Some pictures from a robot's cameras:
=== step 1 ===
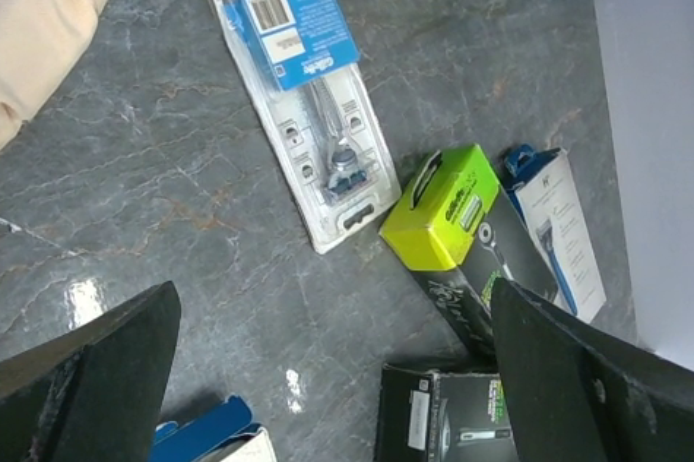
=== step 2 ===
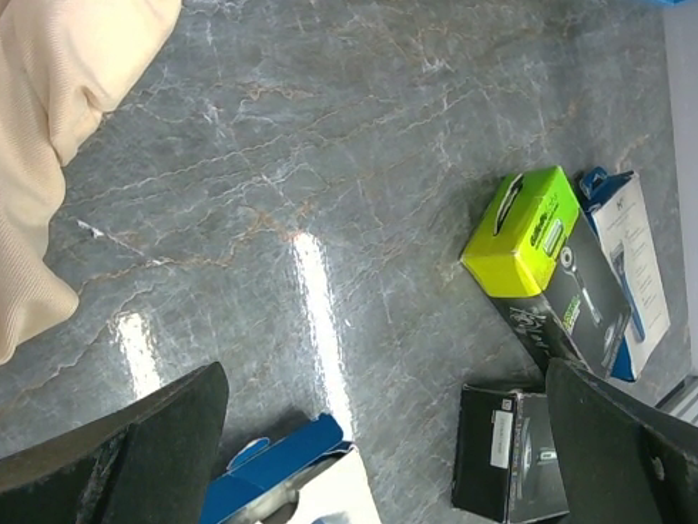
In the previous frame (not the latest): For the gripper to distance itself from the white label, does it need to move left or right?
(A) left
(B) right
(A) left
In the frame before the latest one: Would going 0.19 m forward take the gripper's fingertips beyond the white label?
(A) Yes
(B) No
(A) Yes
